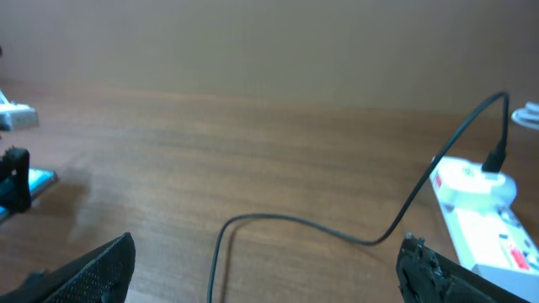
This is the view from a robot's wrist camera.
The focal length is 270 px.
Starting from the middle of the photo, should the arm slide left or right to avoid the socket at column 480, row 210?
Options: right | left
left
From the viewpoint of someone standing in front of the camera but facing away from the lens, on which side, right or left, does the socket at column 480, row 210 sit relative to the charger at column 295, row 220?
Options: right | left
right
